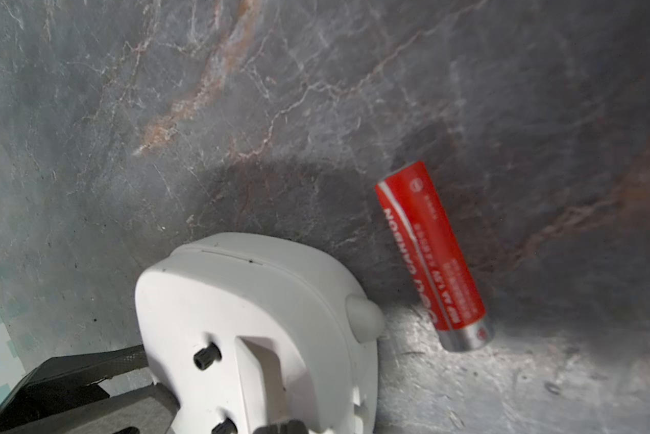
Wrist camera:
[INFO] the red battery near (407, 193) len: 47 mm
